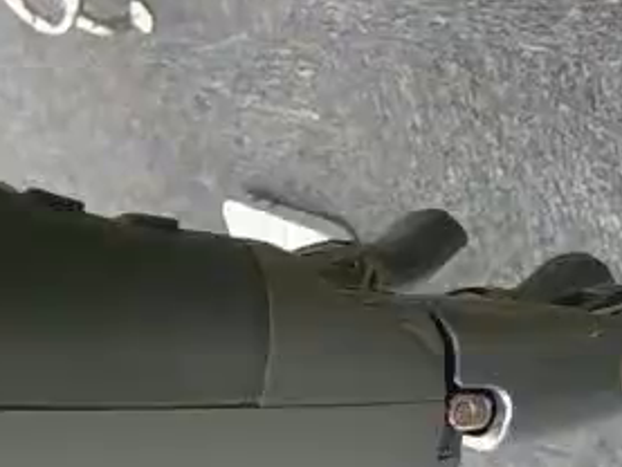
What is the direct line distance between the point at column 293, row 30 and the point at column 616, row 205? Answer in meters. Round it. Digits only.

0.45

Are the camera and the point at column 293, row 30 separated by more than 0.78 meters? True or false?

true

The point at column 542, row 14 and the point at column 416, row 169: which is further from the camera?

point at column 416, row 169

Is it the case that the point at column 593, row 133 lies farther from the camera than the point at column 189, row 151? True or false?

false

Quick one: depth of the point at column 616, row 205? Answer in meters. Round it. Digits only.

0.87

